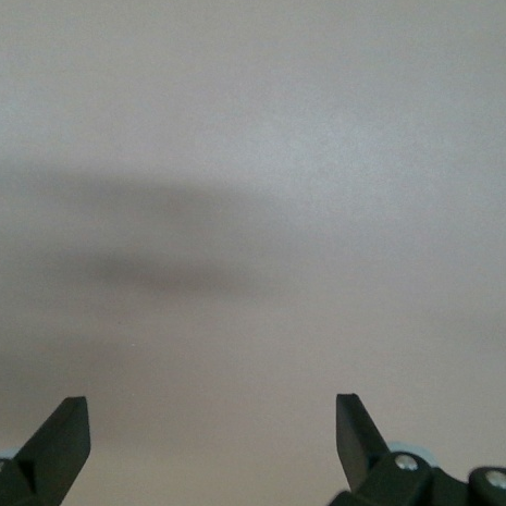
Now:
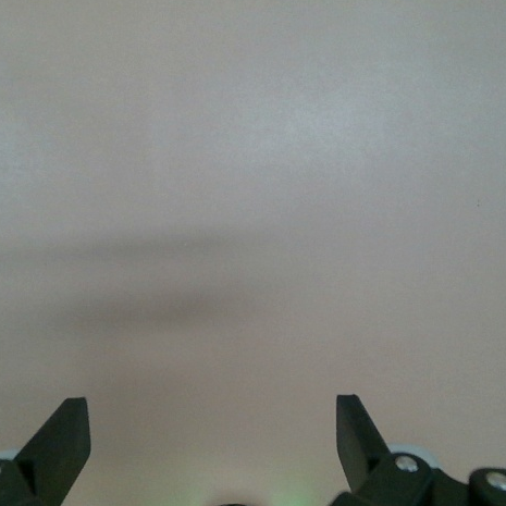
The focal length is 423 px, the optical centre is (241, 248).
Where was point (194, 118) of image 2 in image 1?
[169, 189]
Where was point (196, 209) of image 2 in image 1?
[149, 306]
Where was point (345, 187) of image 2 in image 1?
[348, 318]
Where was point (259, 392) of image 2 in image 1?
out of view
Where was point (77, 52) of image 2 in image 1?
[27, 68]
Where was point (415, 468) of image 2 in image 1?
on the gripper
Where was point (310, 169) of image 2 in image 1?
[309, 286]
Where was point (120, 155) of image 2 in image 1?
[60, 216]
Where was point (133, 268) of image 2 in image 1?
[51, 363]
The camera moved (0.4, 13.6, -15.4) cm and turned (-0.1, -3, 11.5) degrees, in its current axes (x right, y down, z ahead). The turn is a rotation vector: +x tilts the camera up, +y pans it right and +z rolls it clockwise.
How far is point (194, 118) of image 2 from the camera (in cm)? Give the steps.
In image 1: (169, 189)
Lens distortion: small
Corrected for the turn = (169, 189) rotated by (0.1, 3, -11.5) degrees = (181, 202)
Disparity in y = 202 - 118 = 84 px
Pixels from centre = 202 - 248 = -46 px
Depth = (focal length * move down - pixels from centre * move ahead) / disparity = (423 * 13.6 - (-46) * (-15.4)) / 84 = (5752.8 - 708.4) / 84 = 5044.4 / 84 = 60.1 cm
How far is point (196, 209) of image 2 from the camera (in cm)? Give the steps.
In image 1: (149, 306)
Lens distortion: small
Corrected for the turn = (149, 306) rotated by (0.1, 3, -11.5) degrees = (185, 320)
Disparity in y = 320 - 209 = 111 px
Pixels from centre = 320 - 248 = 72 px
Depth = (focal length * move down - pixels from centre * move ahead) / disparity = (423 * 13.6 - 72 * (-15.4)) / 111 = (5752.8 - (-1108.8)) / 111 = 6861.6 / 111 = 61.8 cm
